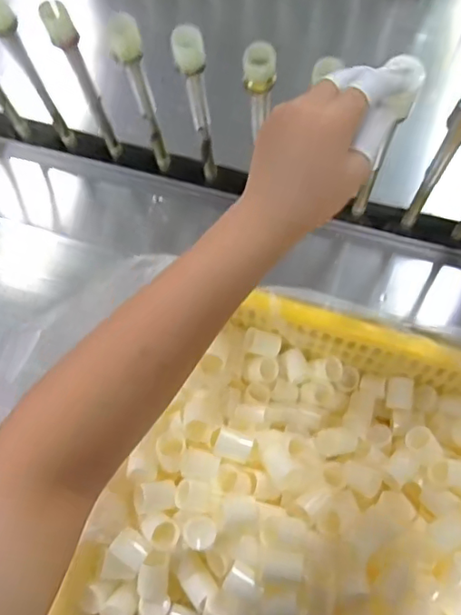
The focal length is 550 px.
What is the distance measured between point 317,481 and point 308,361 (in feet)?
0.483

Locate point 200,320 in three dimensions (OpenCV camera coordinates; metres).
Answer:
(-0.018, 0.008, 0.338)

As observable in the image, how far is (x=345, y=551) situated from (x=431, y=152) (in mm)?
583

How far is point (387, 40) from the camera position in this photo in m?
0.747

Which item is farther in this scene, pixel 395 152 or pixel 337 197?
pixel 395 152

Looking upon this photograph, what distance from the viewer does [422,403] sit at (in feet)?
1.846

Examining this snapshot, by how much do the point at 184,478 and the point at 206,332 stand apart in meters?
0.210

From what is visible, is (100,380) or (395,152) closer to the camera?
(100,380)

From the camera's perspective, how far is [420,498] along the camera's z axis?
51.6cm

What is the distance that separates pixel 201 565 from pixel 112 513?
0.092 metres

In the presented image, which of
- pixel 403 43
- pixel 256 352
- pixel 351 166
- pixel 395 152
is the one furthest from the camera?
pixel 395 152

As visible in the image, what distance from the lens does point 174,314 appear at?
13.06 inches

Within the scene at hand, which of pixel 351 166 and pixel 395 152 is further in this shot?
pixel 395 152

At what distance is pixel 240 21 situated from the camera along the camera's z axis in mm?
807

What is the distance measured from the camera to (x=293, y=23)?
2.582ft

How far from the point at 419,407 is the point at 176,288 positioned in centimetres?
34.6

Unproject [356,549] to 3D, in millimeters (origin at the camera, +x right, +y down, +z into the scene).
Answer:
(111, 215, 468)

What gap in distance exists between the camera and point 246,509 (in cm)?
48.6

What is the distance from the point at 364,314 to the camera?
0.509 meters

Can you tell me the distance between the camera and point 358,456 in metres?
0.535

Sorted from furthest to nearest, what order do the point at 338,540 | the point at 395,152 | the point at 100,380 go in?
the point at 395,152, the point at 338,540, the point at 100,380

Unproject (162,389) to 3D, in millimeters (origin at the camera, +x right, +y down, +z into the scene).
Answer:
(-42, 52, 343)

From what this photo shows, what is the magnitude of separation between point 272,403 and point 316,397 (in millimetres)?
49
